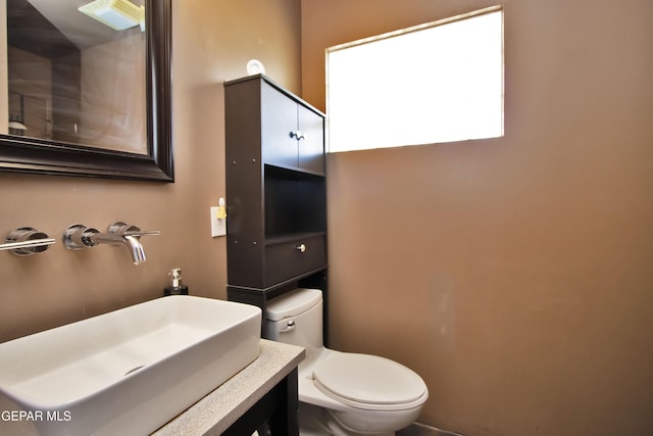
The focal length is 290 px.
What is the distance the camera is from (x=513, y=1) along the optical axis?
54.2 inches

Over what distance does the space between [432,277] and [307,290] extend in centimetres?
65

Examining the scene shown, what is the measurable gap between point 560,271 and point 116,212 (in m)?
1.75

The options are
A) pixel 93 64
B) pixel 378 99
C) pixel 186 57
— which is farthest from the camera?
pixel 378 99

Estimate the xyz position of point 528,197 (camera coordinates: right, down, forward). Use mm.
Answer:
(933, -94, 1364)

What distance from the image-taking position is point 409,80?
5.30ft

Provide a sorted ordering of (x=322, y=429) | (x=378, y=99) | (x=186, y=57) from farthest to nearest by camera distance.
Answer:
(x=378, y=99), (x=322, y=429), (x=186, y=57)

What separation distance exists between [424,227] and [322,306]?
0.73 m

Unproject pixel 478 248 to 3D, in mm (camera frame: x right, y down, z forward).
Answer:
(745, 150, 1448)

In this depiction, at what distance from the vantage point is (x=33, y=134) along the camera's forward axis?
690mm

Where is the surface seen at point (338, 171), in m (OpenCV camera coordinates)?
(0.07, -0.27, 1.72)

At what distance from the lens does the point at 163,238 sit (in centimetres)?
99

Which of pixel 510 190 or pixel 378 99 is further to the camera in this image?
pixel 378 99

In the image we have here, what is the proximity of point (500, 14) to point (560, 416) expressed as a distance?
190 cm

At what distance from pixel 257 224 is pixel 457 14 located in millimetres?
1435

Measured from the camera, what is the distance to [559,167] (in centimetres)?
132

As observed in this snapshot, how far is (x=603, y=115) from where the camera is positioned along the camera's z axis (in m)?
1.25

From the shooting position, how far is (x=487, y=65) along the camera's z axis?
4.78 ft

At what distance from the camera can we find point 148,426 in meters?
0.53

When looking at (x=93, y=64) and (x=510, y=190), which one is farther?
(x=510, y=190)

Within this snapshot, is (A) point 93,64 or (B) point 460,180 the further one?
(B) point 460,180

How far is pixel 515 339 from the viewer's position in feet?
4.60

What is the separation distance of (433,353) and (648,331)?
88 centimetres
